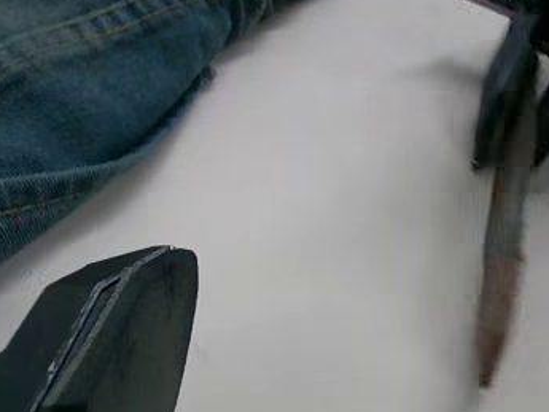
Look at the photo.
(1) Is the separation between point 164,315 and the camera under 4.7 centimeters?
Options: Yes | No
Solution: No
